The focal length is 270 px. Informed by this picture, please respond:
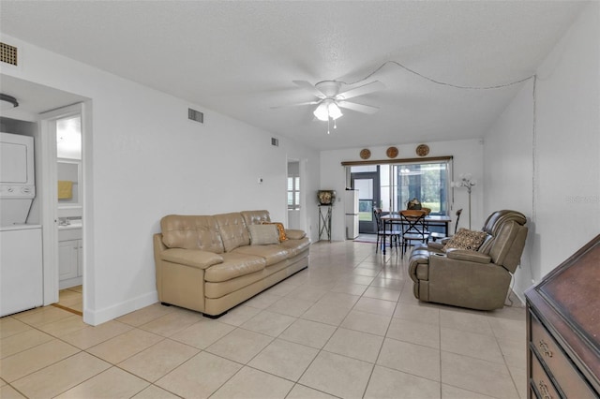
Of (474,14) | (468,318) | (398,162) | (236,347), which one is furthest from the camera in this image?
(398,162)

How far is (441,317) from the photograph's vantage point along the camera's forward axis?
2.80 m

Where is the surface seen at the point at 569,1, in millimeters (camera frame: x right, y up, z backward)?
(1724, 1269, -1754)

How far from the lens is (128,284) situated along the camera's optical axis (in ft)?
9.71

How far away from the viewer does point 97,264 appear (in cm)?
271

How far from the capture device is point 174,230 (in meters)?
3.21

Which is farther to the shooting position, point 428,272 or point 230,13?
point 428,272

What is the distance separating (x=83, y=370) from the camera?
198 cm

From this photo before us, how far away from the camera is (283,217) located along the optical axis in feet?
19.3

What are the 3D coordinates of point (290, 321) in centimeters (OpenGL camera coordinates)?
(-10, -121, -272)

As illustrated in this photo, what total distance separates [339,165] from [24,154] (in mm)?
6078

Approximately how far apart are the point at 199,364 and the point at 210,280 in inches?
32.3

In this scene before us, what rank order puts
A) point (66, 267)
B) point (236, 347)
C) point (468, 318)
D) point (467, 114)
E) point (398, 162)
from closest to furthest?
point (236, 347) < point (468, 318) < point (66, 267) < point (467, 114) < point (398, 162)

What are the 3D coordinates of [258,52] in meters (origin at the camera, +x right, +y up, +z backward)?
(-0.36, 1.27, -2.38)

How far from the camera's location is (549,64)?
2.43 meters

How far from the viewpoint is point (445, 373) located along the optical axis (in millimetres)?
1913

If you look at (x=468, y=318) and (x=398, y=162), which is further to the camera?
(x=398, y=162)

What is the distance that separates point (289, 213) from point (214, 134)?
368 cm

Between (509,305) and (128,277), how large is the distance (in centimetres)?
423

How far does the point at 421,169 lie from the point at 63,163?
7185 mm

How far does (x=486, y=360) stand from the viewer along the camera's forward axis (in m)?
2.06

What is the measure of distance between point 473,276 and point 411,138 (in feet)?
12.4
